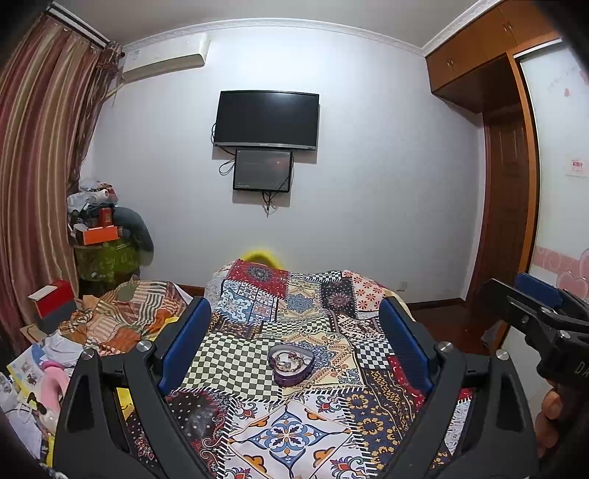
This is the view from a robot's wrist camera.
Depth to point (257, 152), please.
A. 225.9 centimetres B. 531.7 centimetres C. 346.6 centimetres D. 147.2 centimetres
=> D
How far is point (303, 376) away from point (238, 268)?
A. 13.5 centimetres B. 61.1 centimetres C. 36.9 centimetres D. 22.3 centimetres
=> B
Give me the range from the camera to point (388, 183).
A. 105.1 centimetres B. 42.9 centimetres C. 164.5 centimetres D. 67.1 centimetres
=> C
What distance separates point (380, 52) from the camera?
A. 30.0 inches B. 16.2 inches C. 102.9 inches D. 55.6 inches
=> D
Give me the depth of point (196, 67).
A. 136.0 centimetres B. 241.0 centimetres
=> A
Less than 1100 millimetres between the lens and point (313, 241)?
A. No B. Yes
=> A
